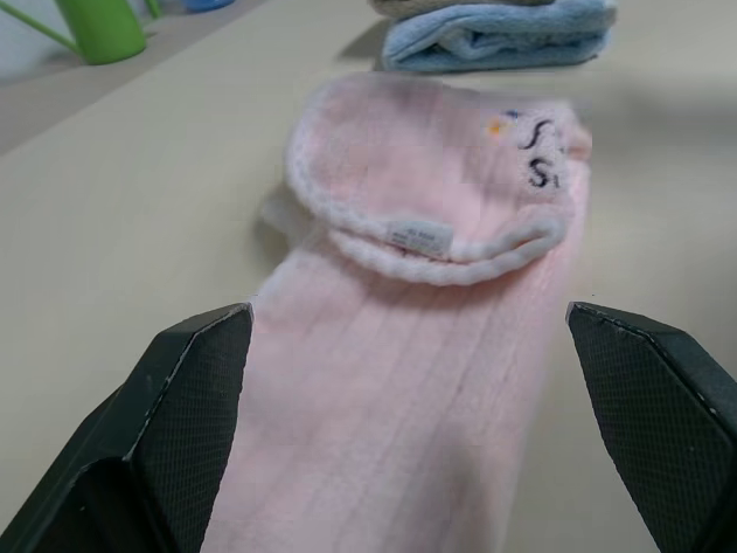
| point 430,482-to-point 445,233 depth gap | 1.7 in |
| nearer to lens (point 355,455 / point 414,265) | point 355,455 |
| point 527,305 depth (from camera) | 6.5 in |
